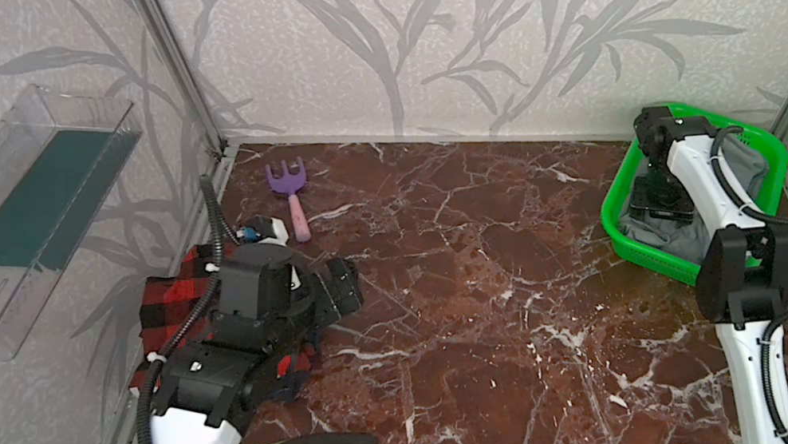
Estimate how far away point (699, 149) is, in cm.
81.7
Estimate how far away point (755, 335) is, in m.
0.71
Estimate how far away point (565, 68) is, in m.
1.17
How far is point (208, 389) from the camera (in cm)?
49.8
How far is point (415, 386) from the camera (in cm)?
91.3
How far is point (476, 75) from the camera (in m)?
1.17
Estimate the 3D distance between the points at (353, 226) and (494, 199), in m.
0.28
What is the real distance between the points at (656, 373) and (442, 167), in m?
0.57
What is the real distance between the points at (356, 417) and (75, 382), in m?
0.41
